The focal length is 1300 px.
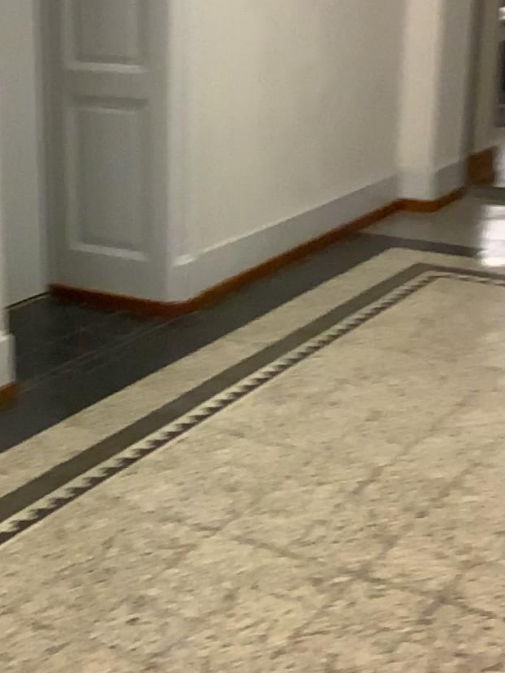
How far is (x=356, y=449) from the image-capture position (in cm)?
390

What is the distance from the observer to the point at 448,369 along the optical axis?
452cm

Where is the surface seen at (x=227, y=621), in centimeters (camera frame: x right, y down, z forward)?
(-6, 64, 295)

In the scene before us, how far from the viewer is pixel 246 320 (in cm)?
500

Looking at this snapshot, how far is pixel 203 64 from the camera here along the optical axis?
4.93 m

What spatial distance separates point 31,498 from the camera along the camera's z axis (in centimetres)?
353

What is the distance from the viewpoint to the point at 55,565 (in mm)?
3174

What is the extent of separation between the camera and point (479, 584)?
3142 millimetres

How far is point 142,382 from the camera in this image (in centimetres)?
439

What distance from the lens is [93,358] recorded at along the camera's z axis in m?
4.61
